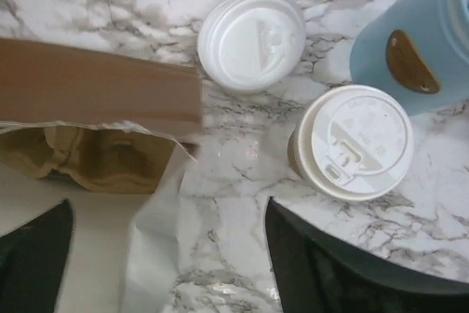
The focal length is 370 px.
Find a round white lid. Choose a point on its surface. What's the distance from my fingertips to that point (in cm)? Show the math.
Where the fingertips would meet: at (168, 213), depth: about 14.9 cm
Round white lid: at (251, 37), depth: about 33.8 cm
Ahead = object depth - fingertip depth = 33.8 - 14.9 = 18.9 cm
Right of the fingertips: about 7.0 cm
Down from the fingertips: about -13.7 cm
Distance = sqrt(ahead^2 + right^2 + down^2) = sqrt(18.9^2 + 7.0^2 + (-13.7)^2) = 24.4 cm
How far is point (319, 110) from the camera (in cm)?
27.1
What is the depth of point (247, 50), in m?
0.337
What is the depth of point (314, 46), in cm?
37.3
